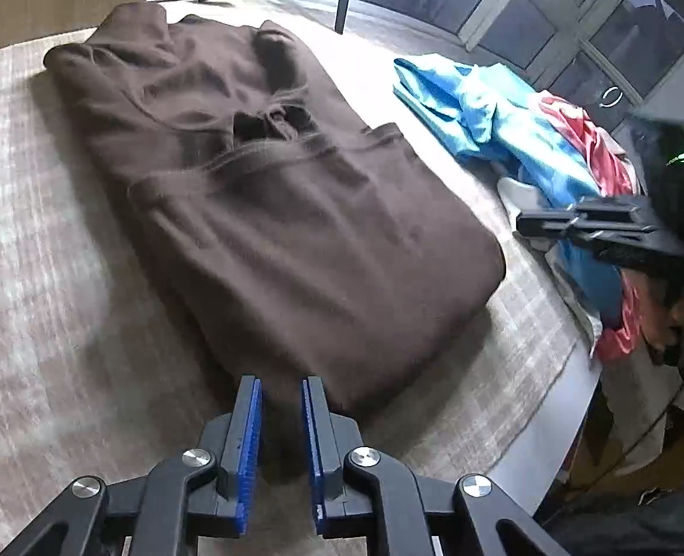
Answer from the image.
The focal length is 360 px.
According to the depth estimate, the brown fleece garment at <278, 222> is 19.9 cm from the camera.
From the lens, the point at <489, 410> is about 24.0 cm away.
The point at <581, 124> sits 37.0 cm from the camera.
